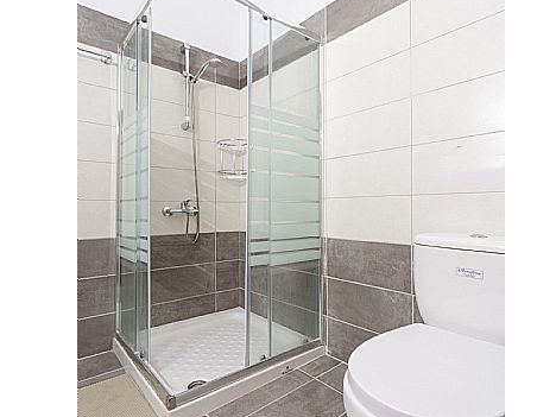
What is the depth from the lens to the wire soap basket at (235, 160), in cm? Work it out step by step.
Edges: (232, 138), (232, 180)
Real size across the view ≈ 25.4 cm
Size in the image = 180 - 138 = 42 px
Focal length ≈ 370 px
Depth = focal length * real size / size in the image = 370 * 25.4 / 42 = 223.8 cm
